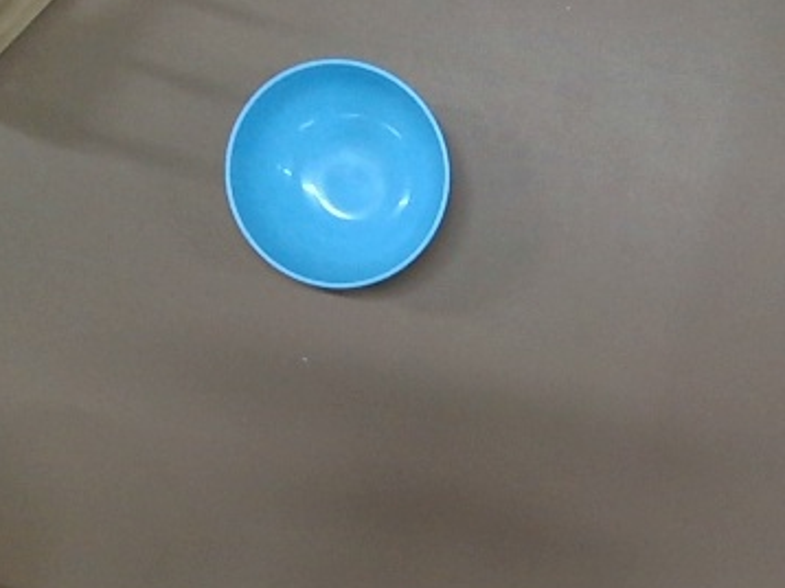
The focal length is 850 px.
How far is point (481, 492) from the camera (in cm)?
58.2
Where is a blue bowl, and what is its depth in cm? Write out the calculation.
Position in the image: (336, 152)
Edge pixels: (337, 60), (337, 288)
Size in pixels = 288 - 60 = 228 px
True size ≈ 13.6 cm
Distance from the camera = focal length · true size / size in pixels = 850 · 13.6 / 228 = 50.7 cm
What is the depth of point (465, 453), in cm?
57.8
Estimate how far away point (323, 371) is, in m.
0.57
